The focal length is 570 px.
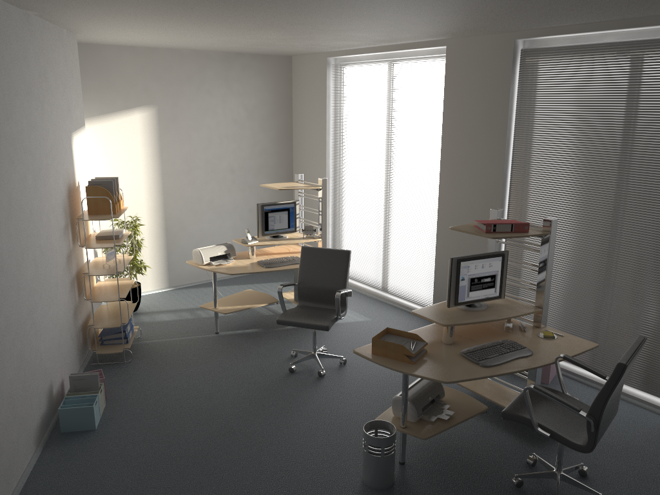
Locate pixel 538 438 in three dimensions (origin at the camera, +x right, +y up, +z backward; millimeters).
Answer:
(1524, -1396, -4177)

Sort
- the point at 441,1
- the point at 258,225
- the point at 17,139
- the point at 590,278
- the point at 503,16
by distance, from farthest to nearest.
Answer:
1. the point at 258,225
2. the point at 590,278
3. the point at 503,16
4. the point at 17,139
5. the point at 441,1

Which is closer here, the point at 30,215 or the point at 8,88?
the point at 8,88

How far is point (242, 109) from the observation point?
7577mm

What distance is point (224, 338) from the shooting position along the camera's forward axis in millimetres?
5925

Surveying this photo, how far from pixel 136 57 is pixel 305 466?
5.07 metres

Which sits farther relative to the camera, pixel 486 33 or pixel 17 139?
pixel 486 33

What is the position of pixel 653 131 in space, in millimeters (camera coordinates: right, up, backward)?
(2457, 883, -4337)

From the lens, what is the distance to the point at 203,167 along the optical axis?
741 centimetres

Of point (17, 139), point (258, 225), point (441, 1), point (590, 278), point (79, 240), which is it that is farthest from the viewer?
point (258, 225)

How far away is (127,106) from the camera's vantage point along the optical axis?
263 inches

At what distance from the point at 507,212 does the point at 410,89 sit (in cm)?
189

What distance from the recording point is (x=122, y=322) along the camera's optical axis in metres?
5.30

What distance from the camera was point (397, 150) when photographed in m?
6.56

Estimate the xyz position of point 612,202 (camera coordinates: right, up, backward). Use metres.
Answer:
(2.31, 0.37, -4.67)

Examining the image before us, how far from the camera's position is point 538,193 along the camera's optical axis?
17.1 ft

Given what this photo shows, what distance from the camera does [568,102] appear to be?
485 cm

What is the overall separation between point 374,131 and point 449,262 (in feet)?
10.3

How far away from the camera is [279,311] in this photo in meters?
6.68

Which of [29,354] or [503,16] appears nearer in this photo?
[29,354]

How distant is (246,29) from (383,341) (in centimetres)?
302

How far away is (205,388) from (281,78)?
4.62 m

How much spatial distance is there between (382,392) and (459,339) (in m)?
1.05
